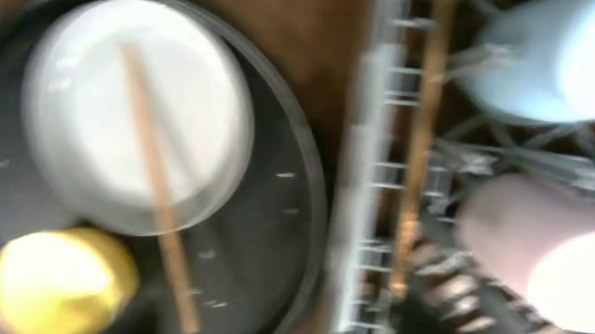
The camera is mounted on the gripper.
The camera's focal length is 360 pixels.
[INFO] pixel x=585, y=144 depth estimate: 25.8 cm.
[INFO] more distant: pixel x=140, y=281 or pixel x=394, y=46: Pixel x=140, y=281.
[INFO] distance from pixel x=140, y=281 to pixel x=394, y=46: 30.0 cm.
[INFO] pixel x=322, y=15 z distance from camera: 27.6 cm.
[INFO] dist pixel x=322, y=15 to pixel x=439, y=255: 20.8 cm.
[INFO] pixel x=355, y=330 observed depth: 30.6 cm.
